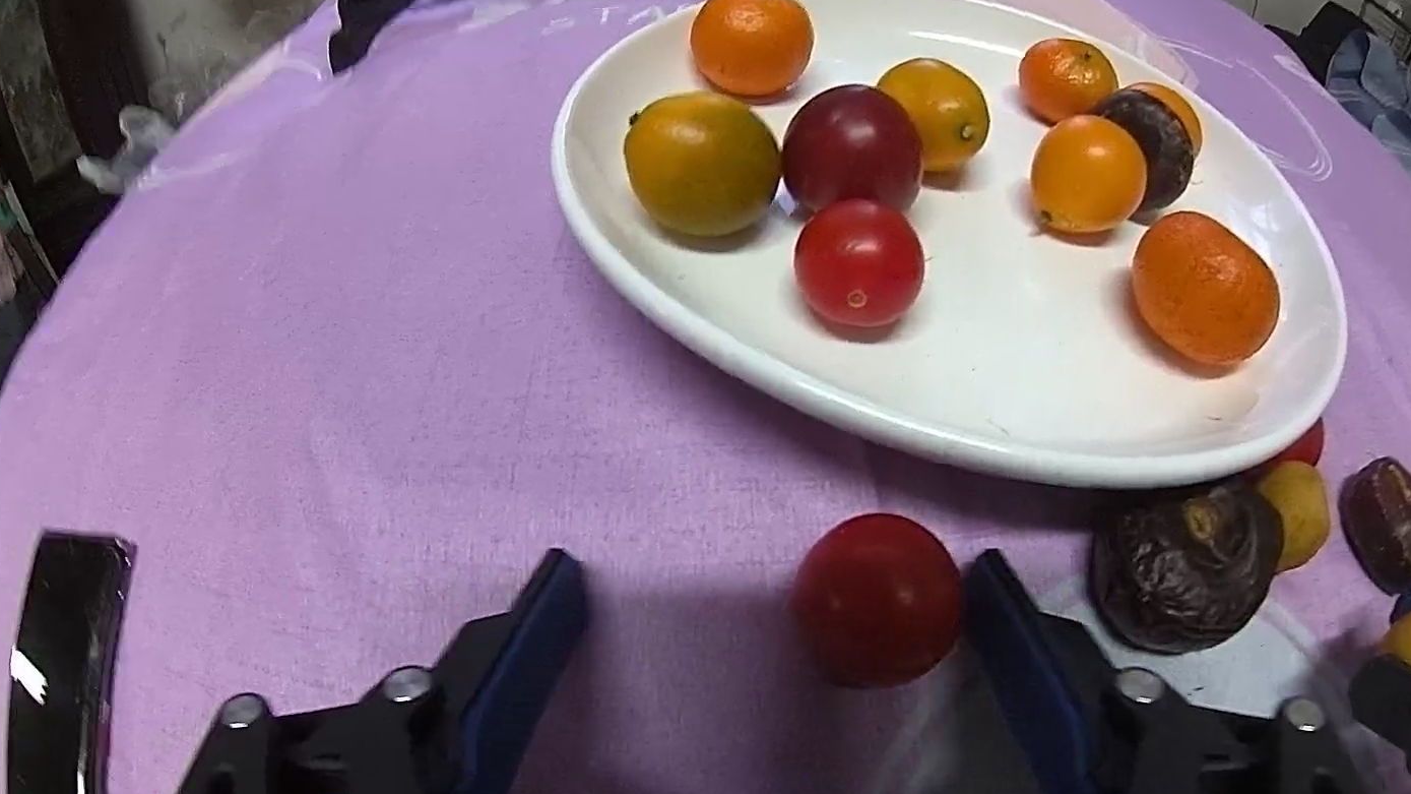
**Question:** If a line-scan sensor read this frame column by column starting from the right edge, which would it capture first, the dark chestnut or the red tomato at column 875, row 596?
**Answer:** the dark chestnut

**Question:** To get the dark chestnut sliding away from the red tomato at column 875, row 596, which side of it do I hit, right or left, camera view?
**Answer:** left

